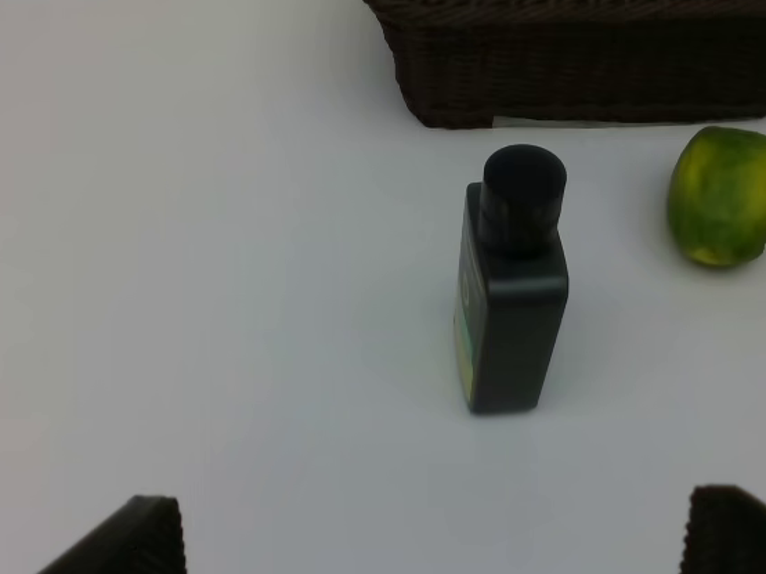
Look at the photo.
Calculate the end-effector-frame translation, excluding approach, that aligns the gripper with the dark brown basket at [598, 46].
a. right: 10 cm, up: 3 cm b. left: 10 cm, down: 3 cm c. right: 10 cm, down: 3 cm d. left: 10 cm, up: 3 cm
a
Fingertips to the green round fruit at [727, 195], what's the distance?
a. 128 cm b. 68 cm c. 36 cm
c
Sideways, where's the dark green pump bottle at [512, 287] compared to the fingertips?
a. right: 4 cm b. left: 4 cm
a
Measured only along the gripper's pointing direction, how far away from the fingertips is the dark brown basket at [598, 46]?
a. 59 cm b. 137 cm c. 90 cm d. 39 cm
d
